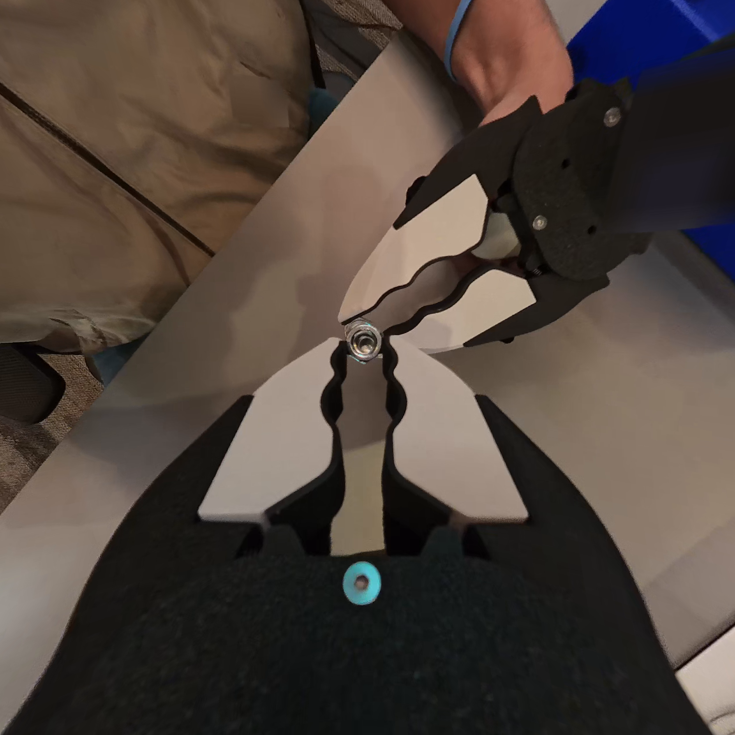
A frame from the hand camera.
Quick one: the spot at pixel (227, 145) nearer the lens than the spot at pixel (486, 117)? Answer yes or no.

no

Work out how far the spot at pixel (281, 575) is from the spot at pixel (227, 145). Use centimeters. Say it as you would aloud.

thirty-six centimetres

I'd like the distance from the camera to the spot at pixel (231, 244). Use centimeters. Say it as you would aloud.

twenty-eight centimetres

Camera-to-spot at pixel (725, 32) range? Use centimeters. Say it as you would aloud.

twenty-four centimetres

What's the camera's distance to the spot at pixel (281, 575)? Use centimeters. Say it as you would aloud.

five centimetres

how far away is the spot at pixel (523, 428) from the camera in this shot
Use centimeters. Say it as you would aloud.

twenty-seven centimetres

